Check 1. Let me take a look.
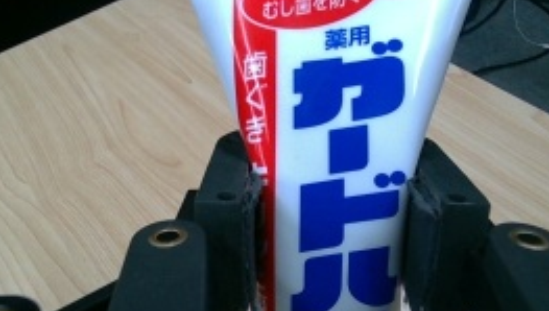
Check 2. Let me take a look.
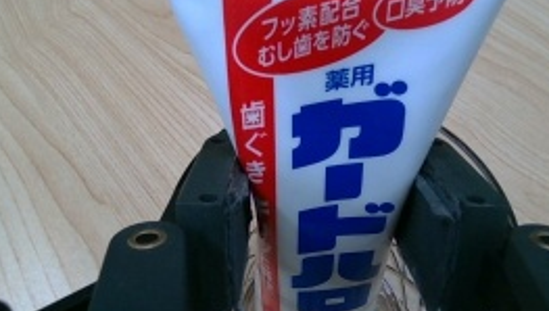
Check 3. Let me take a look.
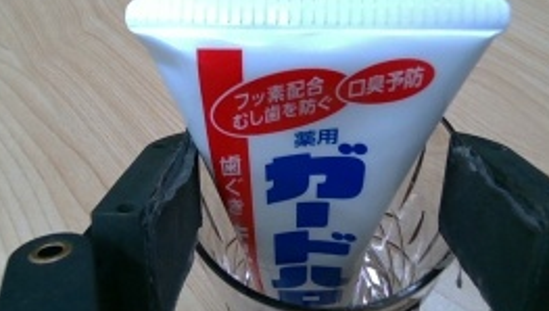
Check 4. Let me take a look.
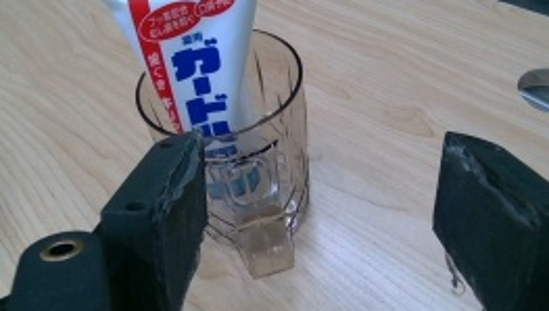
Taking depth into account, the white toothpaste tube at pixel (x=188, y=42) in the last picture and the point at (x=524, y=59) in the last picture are 28.0 centimetres apart.
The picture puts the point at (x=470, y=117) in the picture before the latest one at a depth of 25.4 centimetres.
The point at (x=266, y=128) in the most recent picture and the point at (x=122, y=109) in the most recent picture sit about 20.5 centimetres from each other.
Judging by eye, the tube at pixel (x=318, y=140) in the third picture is 7.0 centimetres from the camera.
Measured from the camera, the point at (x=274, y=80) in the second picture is 6.6 centimetres away.
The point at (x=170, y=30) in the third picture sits 6.1 centimetres from the camera.
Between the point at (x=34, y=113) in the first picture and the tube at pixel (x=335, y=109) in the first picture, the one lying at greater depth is the point at (x=34, y=113) in the first picture.
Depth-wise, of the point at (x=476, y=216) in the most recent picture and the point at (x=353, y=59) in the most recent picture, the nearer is the point at (x=476, y=216) in the most recent picture.
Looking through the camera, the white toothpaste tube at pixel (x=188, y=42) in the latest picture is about 17.5 centimetres away.
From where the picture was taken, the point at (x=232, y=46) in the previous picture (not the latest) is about 6.0 centimetres away.
